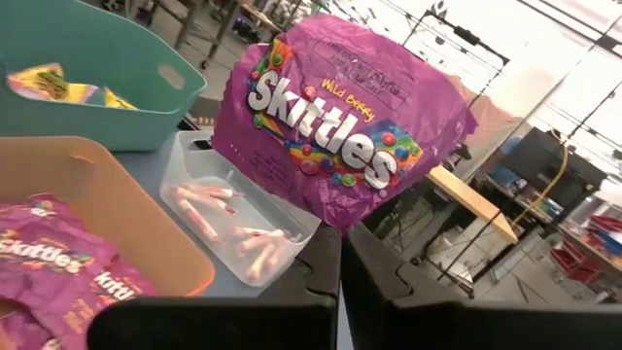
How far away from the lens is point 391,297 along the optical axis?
0.198 feet

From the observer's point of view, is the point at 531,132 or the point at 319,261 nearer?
the point at 319,261

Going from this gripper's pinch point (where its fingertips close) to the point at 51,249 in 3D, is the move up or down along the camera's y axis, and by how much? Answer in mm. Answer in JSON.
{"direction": "down", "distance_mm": 38}

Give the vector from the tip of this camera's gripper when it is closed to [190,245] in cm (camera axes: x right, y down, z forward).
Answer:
(-11.2, 3.9, 15.2)

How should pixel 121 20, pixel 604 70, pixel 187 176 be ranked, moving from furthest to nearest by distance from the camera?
pixel 604 70, pixel 121 20, pixel 187 176

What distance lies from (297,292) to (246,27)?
6.140m

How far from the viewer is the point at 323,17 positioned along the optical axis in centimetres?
11.2

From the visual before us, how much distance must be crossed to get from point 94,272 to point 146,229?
4.8 cm

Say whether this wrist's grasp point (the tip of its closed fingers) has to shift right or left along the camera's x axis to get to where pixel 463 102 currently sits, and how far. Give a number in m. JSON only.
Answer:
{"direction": "right", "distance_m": 0.039}

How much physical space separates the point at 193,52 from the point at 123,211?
13.396 feet

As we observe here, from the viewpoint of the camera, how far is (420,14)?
3675mm

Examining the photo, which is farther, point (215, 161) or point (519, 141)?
point (519, 141)

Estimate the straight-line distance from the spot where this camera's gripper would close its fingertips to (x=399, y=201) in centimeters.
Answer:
256.0

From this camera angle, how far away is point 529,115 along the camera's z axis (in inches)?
132.48

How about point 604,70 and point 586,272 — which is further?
point 586,272

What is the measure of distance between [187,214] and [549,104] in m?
4.091

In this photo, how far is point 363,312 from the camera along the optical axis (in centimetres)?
7.7

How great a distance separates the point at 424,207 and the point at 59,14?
278.1 centimetres

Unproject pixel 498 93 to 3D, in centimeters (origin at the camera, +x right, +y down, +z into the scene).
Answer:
(201.0, -89.5, 342.8)

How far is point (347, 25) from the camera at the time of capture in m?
0.110

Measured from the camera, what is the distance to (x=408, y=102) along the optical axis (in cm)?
10.1

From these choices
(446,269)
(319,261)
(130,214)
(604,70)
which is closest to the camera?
(319,261)

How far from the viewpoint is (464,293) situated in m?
2.818

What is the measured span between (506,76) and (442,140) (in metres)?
4.039

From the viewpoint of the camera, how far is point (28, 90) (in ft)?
1.129

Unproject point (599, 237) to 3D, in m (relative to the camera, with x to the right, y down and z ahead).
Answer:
(3.197, 0.691, 3.517)

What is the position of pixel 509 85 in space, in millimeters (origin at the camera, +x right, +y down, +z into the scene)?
(2118, -982, 3395)
